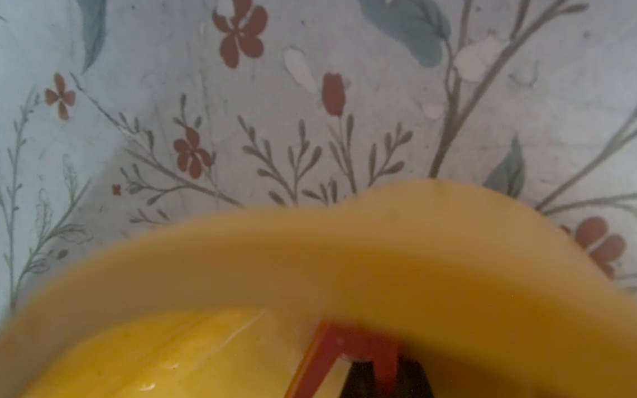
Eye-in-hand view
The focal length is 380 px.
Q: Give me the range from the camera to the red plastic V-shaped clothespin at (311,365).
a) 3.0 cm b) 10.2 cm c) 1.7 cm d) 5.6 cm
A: b)
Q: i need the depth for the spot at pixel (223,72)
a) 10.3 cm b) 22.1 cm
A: a)
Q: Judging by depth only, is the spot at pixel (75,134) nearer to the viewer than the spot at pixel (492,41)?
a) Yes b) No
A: b)
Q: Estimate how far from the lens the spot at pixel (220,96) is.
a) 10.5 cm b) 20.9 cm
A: a)
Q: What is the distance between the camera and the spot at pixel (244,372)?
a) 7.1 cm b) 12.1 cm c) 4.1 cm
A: b)
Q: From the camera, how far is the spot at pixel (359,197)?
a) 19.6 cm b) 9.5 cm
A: b)
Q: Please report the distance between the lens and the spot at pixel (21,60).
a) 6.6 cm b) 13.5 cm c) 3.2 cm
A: b)
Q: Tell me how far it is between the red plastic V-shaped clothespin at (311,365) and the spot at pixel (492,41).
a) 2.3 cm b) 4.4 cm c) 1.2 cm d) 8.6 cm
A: d)
